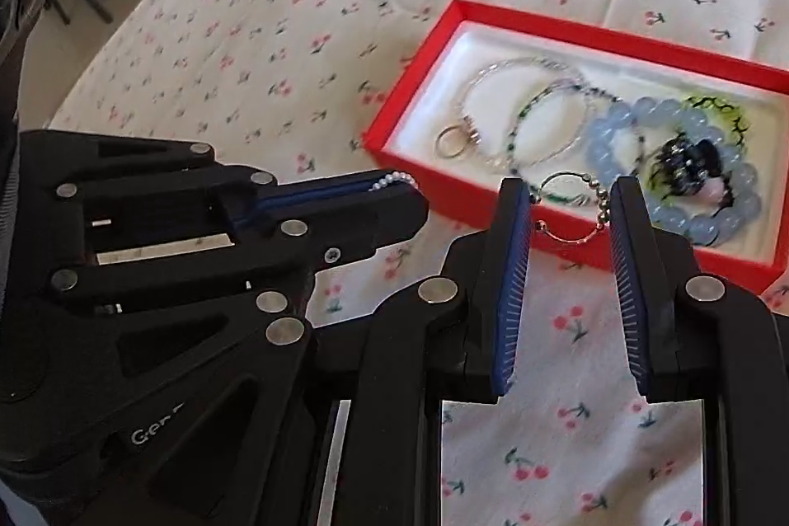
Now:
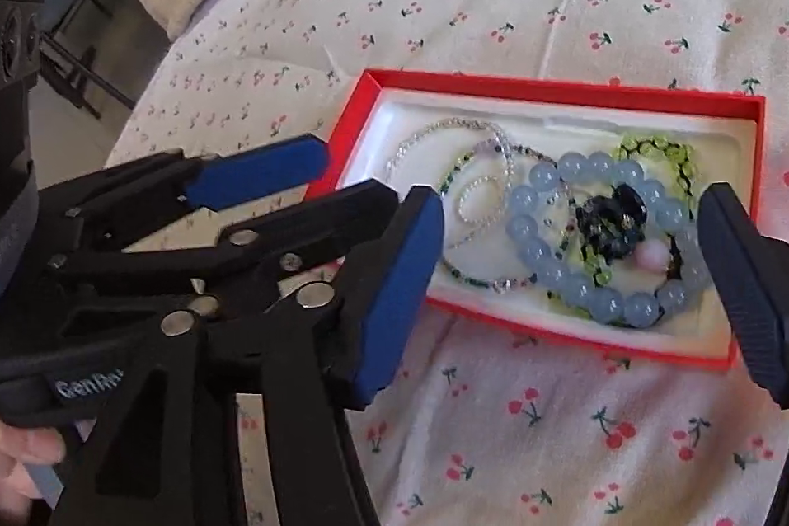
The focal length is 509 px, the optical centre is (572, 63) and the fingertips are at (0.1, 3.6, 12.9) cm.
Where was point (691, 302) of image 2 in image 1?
[740, 229]
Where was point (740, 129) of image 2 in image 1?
[784, 101]
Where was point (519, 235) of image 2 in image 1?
[597, 159]
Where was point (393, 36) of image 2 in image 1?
out of view
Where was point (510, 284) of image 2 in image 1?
[587, 201]
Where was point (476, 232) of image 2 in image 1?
[554, 154]
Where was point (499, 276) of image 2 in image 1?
[576, 194]
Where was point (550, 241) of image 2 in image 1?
[624, 168]
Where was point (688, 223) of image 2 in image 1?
[742, 165]
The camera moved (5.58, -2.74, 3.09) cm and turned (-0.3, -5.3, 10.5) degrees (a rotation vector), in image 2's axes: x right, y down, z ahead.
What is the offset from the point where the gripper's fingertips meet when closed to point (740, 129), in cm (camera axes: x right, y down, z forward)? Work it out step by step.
Match in image 1: (784, 101)
Lens distortion: too large to triangulate
Depth by eye ≈ 17.4 cm
Right of the camera ≈ 6.0 cm
Down from the camera ≈ 2.4 cm
Offset = (right, down, depth) − fingertips = (6.0, 2.4, 17.4) − (0.1, 3.6, 12.9) = (5.9, -1.2, 4.5) cm
Between the fingers? no
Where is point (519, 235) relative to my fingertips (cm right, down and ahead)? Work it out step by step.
Match in image 1: (597, 159)
Lens distortion: small
Without the rotation = (597, 159) rotated by (0.3, 5.3, -10.5) degrees = (661, 147)
Shift in x = 661 − 519 = 142 px
Pixels from centre = 661 − 572 = 89 px
Depth = (focal length × move right − pixels from centre × move ahead) / shift = (509 × 5.58 − 89 × 3.09) / 142 = (2840.22 − 275.01) / 142 = 2565.21 / 142 = 18.1 cm
Right of the camera ≈ -2.0 cm
Down from the camera ≈ 6.4 cm
Offset = (right, down, depth) − fingertips = (-2.0, 6.4, 18.1) − (0.1, 3.6, 12.9) = (-2.1, 2.8, 5.2) cm
Between the fingers? no
